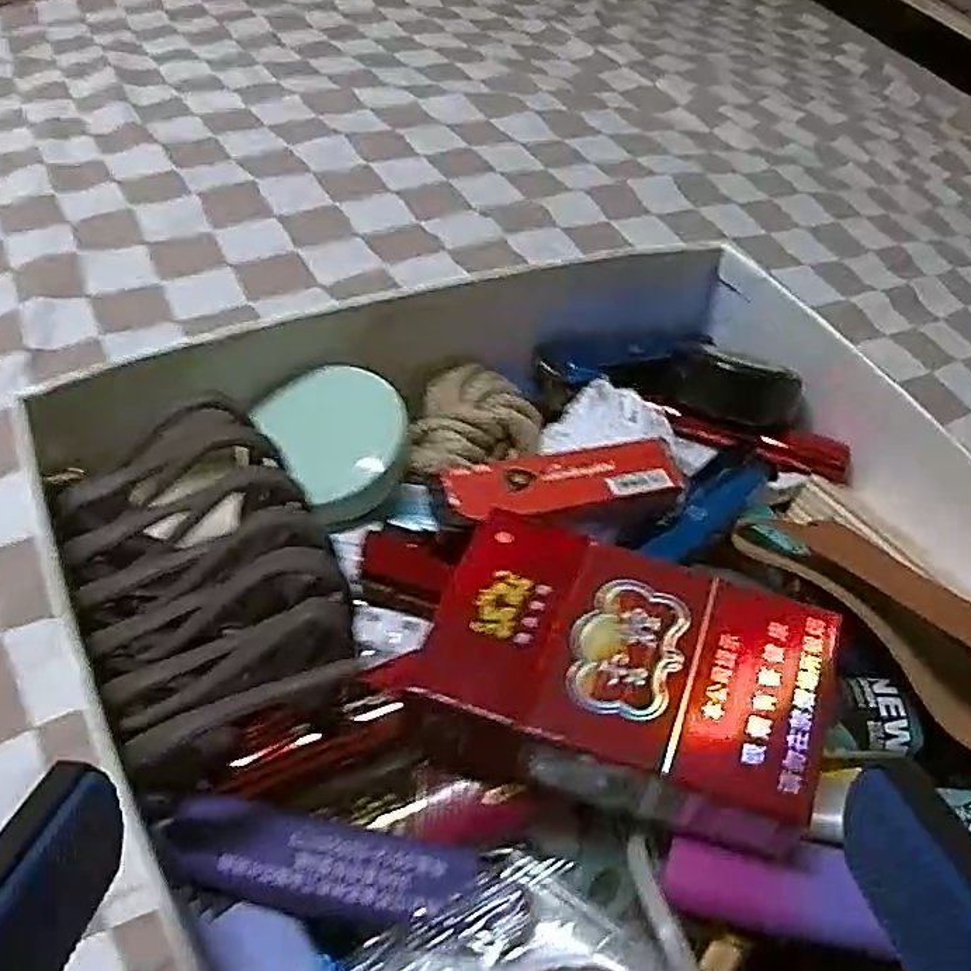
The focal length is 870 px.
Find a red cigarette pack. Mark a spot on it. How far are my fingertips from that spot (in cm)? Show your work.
Where the fingertips would meet: pixel (474, 748), depth ≈ 13.1 cm
Red cigarette pack: pixel (676, 676), depth ≈ 17.7 cm
Ahead = object depth − fingertip depth = 17.7 − 13.1 = 4.6 cm
Right of the fingertips ≈ 4.2 cm
Down from the fingertips ≈ -0.2 cm
Distance = √(ahead² + right² + down²) = √(4.6² + 4.2² + (-0.2)²) = 6.2 cm
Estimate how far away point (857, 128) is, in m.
0.737
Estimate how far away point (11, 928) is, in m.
0.075
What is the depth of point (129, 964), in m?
0.213
